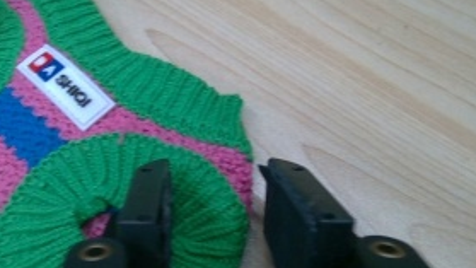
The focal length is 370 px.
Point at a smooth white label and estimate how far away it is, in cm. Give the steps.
Location: (48, 69)
Opposite edges: (52, 99), (80, 70)
Span in pixels = sqrt((80 - 52)^2 + (99 - 70)^2) = 40 px
True span ≈ 1.4 cm
Depth = focal length * true span / span in pixels = 370 * 1.4 / 40 = 12.9 cm
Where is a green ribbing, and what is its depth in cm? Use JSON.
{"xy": [154, 87], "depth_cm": 12.7}
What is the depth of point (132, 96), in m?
0.125
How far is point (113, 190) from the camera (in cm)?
9.5
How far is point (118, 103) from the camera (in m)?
0.124
